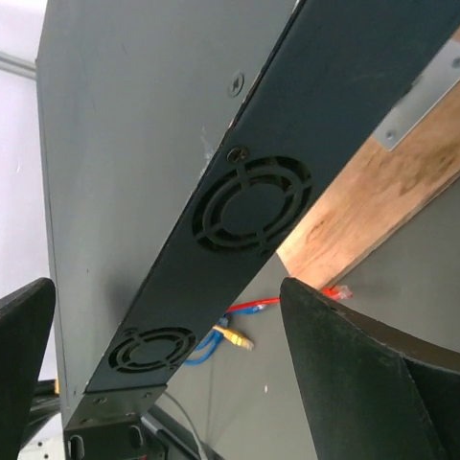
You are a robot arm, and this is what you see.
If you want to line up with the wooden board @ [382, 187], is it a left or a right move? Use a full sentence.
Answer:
Relative to the end effector, the wooden board falls on the right.
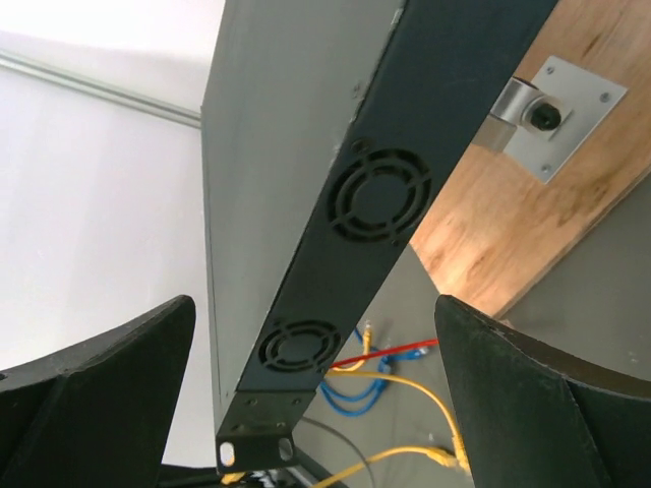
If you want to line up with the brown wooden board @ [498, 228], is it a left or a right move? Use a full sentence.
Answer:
Relative to the end effector, the brown wooden board falls on the right.
